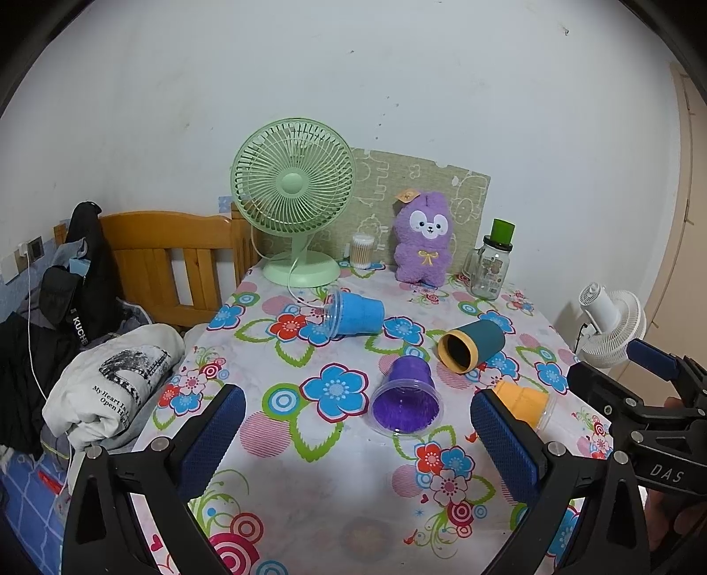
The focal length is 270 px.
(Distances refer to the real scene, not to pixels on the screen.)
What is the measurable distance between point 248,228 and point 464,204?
0.54m

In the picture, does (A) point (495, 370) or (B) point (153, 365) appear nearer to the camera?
(A) point (495, 370)

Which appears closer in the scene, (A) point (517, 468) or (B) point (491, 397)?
(A) point (517, 468)

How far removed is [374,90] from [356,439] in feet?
2.22

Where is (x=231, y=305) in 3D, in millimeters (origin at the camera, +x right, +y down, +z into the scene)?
(-226, -6, 460)

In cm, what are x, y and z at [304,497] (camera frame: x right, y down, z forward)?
(-4.7, 17.4, 20.4)

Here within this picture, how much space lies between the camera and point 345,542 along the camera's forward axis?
16.9 centimetres

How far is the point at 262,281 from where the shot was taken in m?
0.55

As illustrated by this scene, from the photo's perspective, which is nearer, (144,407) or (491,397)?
(491,397)

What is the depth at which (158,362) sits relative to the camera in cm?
45.0

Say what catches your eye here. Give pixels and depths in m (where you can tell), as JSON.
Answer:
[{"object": "plain white wall", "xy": [353, 89], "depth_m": 0.474}, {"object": "folded white shirt", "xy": [115, 380]}, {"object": "wooden headboard", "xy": [176, 256], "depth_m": 0.660}]

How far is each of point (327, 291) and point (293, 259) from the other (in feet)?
0.37

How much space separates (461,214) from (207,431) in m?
0.70

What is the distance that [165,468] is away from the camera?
0.05 meters

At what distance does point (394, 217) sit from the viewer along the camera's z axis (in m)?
0.64

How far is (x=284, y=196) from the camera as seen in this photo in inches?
16.04

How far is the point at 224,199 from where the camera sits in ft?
1.97

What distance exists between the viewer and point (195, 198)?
0.59m
